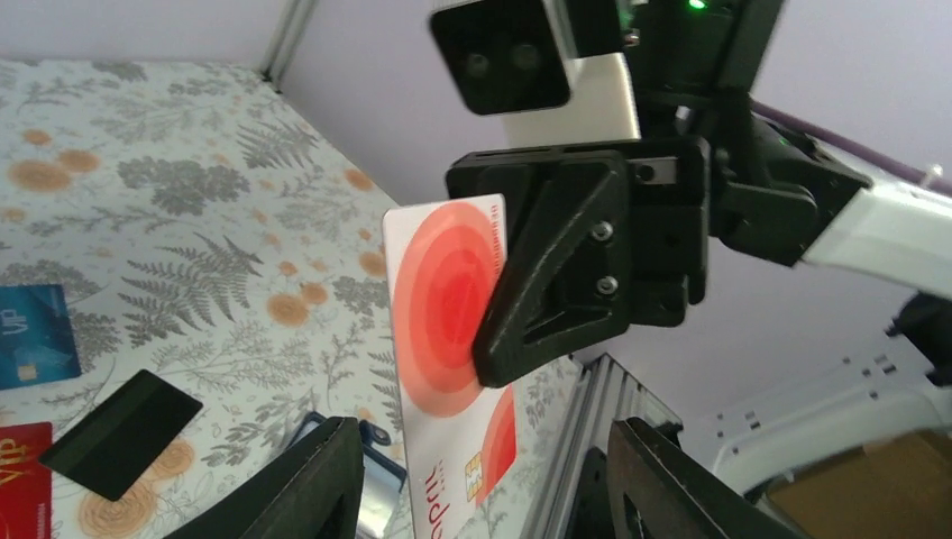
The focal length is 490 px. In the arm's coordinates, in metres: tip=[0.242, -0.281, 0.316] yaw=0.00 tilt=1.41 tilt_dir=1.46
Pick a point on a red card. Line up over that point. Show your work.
Red card: pixel (25, 438)
Where the gripper would land: (418, 504)
Gap right in the picture ≈ -0.141 m
Gap up in the picture ≈ 0.121 m
Picture right, in the arm's axes = (cos(yaw), sin(yaw)) = (cos(0.00), sin(0.00)) = (1.000, 0.000)
Picture up, in the arm's axes = (-sin(yaw), cos(yaw)) = (0.000, 1.000)
Move = gap right × picture right + gap up × picture up = -0.141 × (1.000, 0.000) + 0.121 × (0.000, 1.000) = (-0.141, 0.121) m
Goal = tip + move = (0.242, -0.281) + (-0.141, 0.121) = (0.101, -0.160) m
Distance to move = √((-0.141)² + 0.121²) = 0.186 m
Lined up before moving (within 0.02 m)? 0.186 ≥ 0.02, so no
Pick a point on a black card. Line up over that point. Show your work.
Black card: pixel (107, 449)
Where the gripper would land: (418, 504)
Gap right in the picture ≈ -0.099 m
Gap up in the picture ≈ 0.128 m
Picture right, in the arm's axes = (cos(yaw), sin(yaw)) = (cos(0.00), sin(0.00)) = (1.000, 0.000)
Picture up, in the arm's axes = (-sin(yaw), cos(yaw)) = (0.000, 1.000)
Move = gap right × picture right + gap up × picture up = -0.099 × (1.000, 0.000) + 0.128 × (0.000, 1.000) = (-0.099, 0.128) m
Goal = tip + move = (0.242, -0.281) + (-0.099, 0.128) = (0.143, -0.153) m
Distance to move = √((-0.099)² + 0.128²) = 0.162 m
Lined up before moving (within 0.02 m)? 0.162 ≥ 0.02, so no
